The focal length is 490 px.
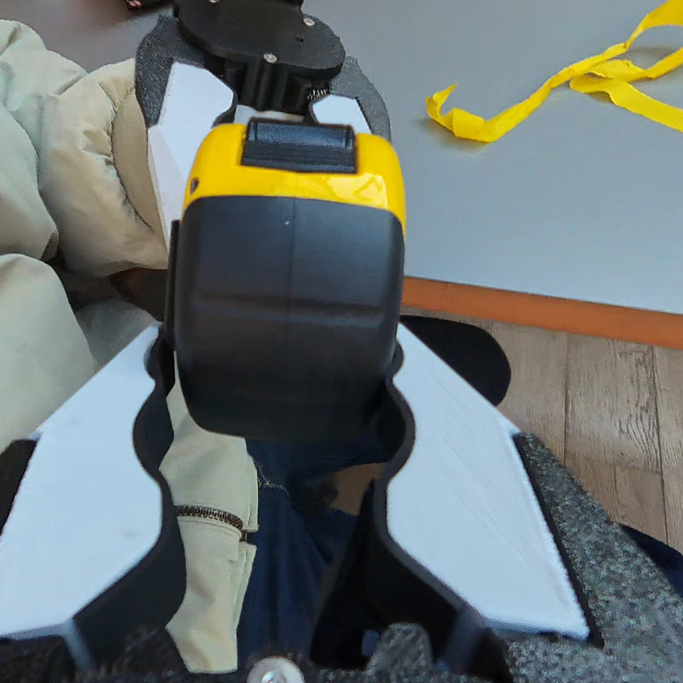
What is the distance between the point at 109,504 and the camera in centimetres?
7.1

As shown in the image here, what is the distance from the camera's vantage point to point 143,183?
292mm

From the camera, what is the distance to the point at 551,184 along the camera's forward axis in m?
0.41

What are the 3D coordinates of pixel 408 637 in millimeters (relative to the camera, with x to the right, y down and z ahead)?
(7, 36, 59)

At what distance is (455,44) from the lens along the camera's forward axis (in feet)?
1.89

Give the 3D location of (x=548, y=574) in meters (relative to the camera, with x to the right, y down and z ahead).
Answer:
(0.027, 0.032, 0.069)

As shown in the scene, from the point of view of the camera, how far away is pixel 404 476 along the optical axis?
8.3 cm

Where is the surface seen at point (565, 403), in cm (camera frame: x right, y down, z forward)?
(46.7, 14.4, 112.1)

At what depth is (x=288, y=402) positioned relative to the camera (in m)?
0.10

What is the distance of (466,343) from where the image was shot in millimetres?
386

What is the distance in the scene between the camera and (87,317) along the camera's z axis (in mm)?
340

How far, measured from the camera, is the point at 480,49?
561 millimetres
